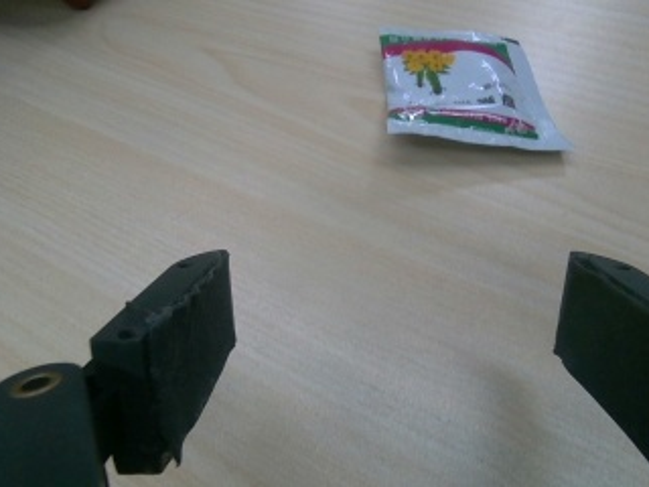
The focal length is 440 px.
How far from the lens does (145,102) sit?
0.20 meters

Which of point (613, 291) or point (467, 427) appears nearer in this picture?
point (613, 291)

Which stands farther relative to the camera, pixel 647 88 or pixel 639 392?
pixel 647 88

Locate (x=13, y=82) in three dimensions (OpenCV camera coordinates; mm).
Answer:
(-147, -76, 218)

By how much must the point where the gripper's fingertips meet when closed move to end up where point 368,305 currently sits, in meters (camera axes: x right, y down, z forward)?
(-0.003, 0.013, 0.023)

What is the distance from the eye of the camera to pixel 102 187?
173mm

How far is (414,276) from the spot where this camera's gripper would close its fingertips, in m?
0.03

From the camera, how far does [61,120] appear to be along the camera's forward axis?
198mm

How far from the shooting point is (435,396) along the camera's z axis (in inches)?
4.64

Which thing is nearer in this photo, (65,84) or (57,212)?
(57,212)

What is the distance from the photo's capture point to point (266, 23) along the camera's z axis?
232 mm

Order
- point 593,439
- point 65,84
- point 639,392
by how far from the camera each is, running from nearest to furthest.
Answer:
point 639,392 < point 593,439 < point 65,84

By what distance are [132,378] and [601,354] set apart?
0.08 meters

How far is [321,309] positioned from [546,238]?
0.08 metres

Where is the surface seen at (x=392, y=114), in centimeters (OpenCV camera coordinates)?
(2.6, -4.8, 16.3)

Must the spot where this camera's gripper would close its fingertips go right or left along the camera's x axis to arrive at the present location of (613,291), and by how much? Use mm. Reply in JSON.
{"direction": "right", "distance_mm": 35}

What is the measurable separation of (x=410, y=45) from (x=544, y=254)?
112 mm

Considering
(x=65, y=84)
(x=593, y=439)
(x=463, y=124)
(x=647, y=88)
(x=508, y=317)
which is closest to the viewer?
(x=593, y=439)

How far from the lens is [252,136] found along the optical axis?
18.2 cm

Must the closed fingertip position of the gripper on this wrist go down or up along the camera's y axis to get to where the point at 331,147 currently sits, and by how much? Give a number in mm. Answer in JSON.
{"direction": "up", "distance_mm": 45}

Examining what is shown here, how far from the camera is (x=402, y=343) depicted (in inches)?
5.00

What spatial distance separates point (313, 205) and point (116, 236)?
0.228 ft

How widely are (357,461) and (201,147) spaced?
0.13 meters

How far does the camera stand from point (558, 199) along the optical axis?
0.496ft

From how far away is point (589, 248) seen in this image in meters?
0.14

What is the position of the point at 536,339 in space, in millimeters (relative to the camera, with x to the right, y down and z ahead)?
(62, 28, 124)

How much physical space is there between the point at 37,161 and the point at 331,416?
0.16 metres
